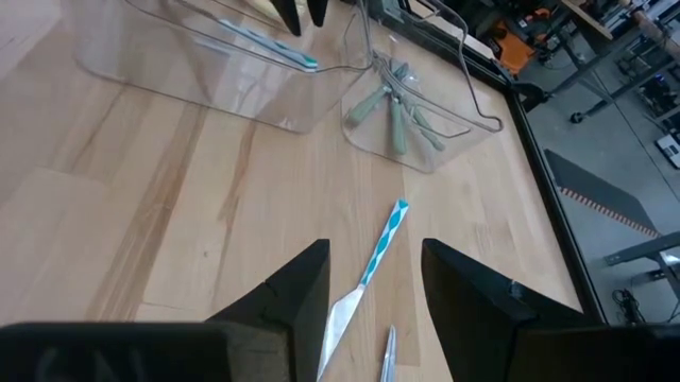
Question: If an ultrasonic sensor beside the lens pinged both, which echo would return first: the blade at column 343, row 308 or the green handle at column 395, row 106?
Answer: the blade

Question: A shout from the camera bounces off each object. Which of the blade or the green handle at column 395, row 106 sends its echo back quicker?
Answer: the blade

